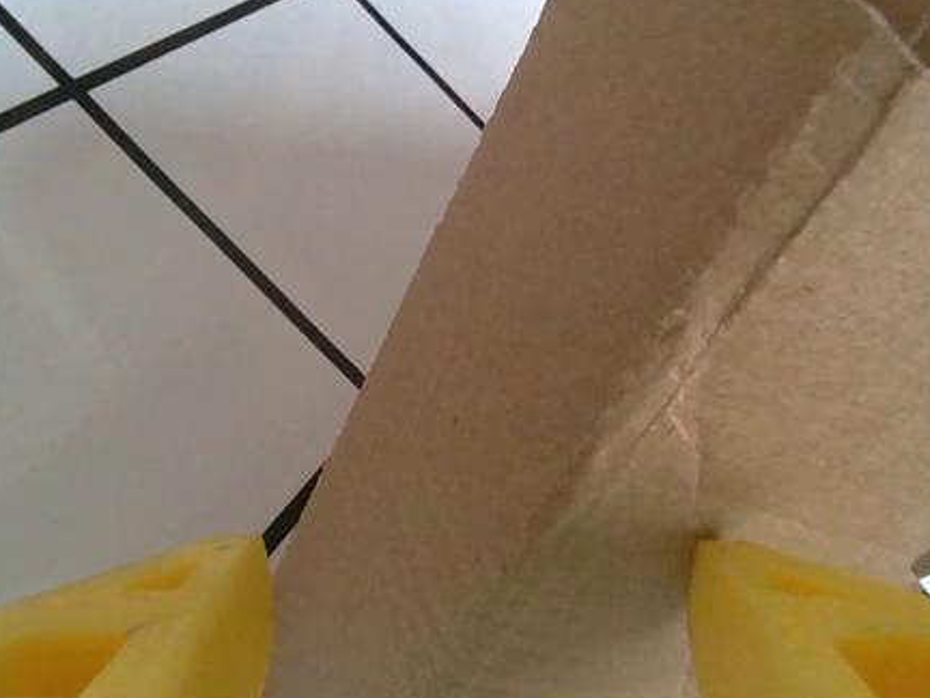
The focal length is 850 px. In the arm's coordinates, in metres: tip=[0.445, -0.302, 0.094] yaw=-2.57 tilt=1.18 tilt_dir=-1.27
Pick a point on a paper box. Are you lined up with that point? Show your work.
Paper box: at (644, 287)
Going straight down, the gripper lands at: (480, 580)
Offset right in the image: about -0.005 m (as if seen from straight overhead; perspective puts the point's pixel right of the landing spot)
Offset up in the image: about 0.016 m
Image right, in the arm's axes = (cos(yaw), sin(yaw)) = (cos(-2.57), sin(-2.57)) = (-0.841, -0.541)
Image up, in the arm's axes = (-sin(yaw), cos(yaw)) = (0.541, -0.841)
Move = offset right * image right + offset up * image up = -0.005 * (-0.841, -0.541) + 0.016 * (0.541, -0.841) = (0.013, -0.011) m
Target = tip + move = (0.445, -0.302) + (0.013, -0.011) = (0.458, -0.313) m
Length of the move = sqrt(0.013^2 + (-0.011)^2) = 0.017 m
Lined up (within 0.02 m)? 0.017 < 0.02, so yes
